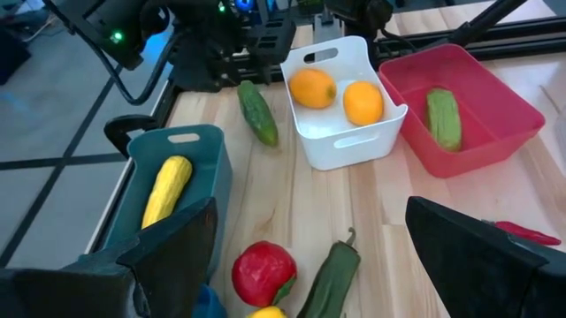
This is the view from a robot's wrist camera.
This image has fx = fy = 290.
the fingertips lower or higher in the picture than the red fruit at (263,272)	higher
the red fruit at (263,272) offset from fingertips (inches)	1 left; 6 down; 5 forward
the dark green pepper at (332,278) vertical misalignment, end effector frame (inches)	6 down
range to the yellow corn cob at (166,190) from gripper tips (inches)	13
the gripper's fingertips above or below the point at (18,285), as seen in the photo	above
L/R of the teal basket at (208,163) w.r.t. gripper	left
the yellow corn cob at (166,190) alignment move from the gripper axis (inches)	7 left; 5 down
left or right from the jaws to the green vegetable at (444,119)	right
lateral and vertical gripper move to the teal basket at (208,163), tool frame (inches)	5 left; 4 down
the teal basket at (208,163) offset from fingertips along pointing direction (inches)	13
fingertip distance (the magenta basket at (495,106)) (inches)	16
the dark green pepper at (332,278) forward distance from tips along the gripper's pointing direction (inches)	6
